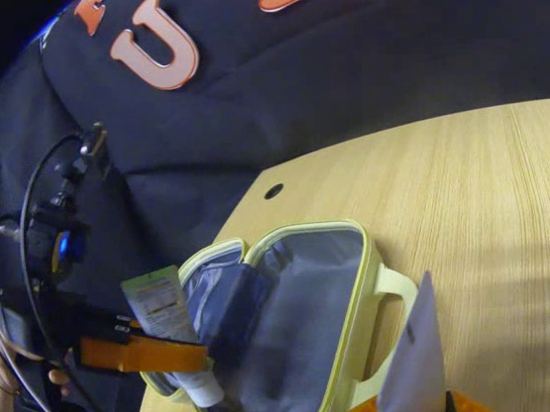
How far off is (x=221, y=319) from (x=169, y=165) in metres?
0.651

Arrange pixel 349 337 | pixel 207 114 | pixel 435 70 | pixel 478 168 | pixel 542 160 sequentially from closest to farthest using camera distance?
pixel 349 337
pixel 542 160
pixel 478 168
pixel 435 70
pixel 207 114

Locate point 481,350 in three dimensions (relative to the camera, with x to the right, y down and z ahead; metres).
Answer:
(0.176, 0.147, 0.212)

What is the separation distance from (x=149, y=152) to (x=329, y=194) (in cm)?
59.2

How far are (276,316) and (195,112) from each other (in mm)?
614

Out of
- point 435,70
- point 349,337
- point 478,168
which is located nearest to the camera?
point 349,337

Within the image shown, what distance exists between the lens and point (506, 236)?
0.282 meters

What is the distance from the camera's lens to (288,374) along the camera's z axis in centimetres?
32.0

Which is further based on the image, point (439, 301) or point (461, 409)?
point (439, 301)

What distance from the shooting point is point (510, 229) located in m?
0.285

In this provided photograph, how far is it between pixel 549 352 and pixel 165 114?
923 mm

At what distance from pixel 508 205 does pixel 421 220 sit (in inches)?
4.74

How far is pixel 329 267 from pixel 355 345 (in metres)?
0.158

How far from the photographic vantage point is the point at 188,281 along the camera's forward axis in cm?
64.7

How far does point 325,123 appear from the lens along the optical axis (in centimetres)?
69.2

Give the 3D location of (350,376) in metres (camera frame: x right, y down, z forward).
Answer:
(0.058, 0.177, 0.249)

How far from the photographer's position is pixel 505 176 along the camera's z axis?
1.143 ft

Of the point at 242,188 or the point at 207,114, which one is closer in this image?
the point at 207,114

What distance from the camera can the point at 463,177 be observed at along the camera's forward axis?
40.2 cm

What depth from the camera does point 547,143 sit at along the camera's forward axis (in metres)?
0.342

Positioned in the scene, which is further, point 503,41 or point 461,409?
point 503,41

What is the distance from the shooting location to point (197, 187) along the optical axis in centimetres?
97.3

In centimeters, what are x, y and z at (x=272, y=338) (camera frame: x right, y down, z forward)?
(-1.4, 18.7, 38.1)
